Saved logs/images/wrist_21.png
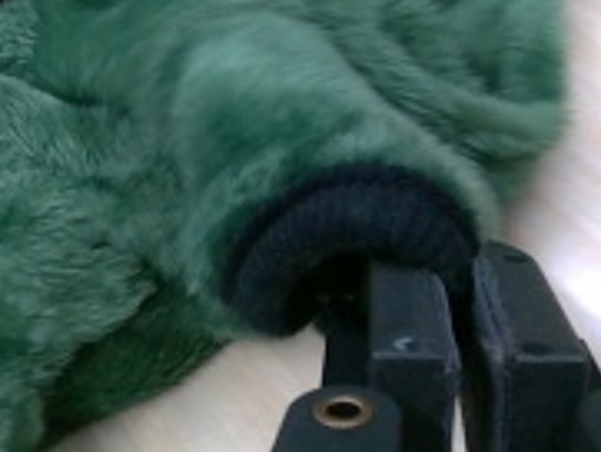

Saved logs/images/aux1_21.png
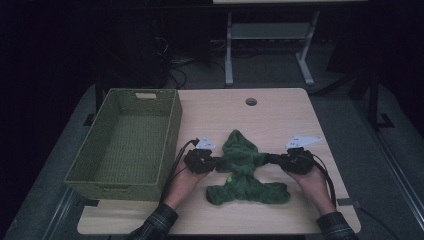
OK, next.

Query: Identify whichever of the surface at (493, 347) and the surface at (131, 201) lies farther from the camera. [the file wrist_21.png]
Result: The surface at (131, 201).
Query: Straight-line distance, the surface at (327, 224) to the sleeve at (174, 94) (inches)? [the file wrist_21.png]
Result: 1.5 inches.
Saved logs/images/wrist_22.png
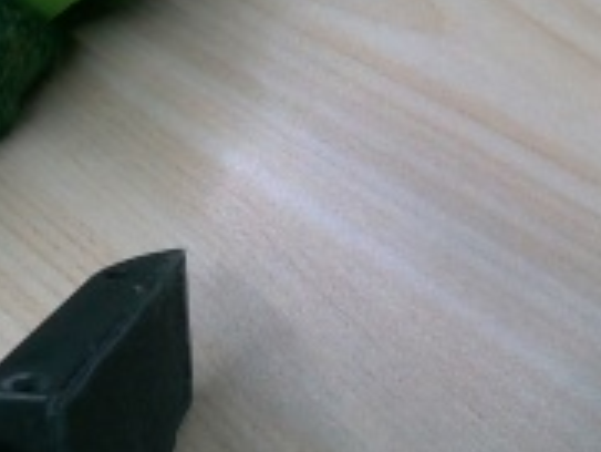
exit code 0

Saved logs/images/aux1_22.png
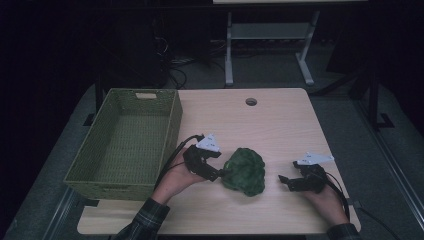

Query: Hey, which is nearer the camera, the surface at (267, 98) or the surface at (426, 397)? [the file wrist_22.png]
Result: The surface at (426, 397).
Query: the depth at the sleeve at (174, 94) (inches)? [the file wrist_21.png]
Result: 4.5 inches.
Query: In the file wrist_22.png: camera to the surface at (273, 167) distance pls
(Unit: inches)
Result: 5.0 inches.
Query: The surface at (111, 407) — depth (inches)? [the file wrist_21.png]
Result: 6.3 inches.
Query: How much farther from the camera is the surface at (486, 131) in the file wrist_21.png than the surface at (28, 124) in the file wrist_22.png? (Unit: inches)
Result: 0.9 inches.
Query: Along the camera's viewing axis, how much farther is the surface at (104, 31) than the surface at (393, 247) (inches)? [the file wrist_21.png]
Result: 2.0 inches.
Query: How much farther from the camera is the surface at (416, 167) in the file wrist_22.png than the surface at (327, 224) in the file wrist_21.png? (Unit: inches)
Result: 1.3 inches.
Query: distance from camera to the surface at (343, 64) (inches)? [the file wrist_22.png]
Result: 5.5 inches.
